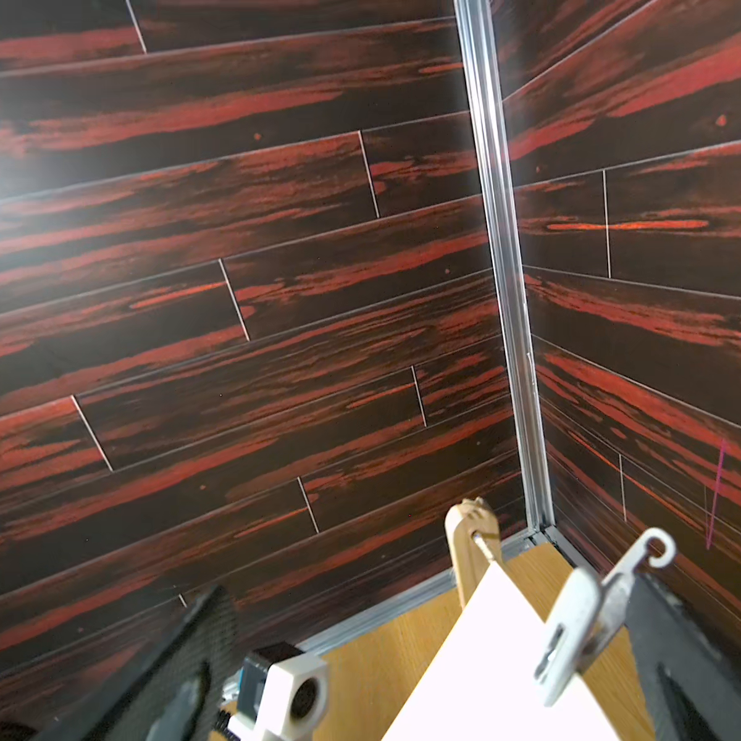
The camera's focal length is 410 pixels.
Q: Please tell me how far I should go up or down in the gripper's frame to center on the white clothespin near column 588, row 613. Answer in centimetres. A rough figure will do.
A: 5 centimetres down
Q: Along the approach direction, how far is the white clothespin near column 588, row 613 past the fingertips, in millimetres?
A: 36 millimetres
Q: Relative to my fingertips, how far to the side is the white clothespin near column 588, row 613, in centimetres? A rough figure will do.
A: 6 centimetres to the right
